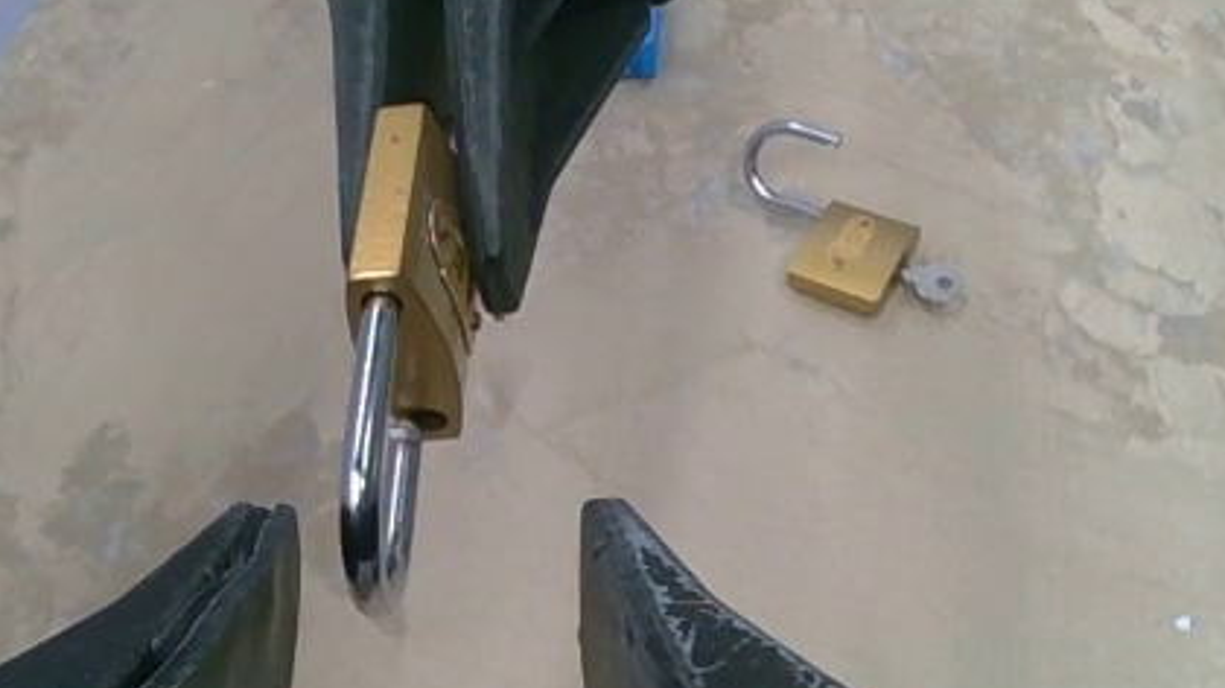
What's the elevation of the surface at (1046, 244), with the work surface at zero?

0 mm

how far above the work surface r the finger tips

294 mm

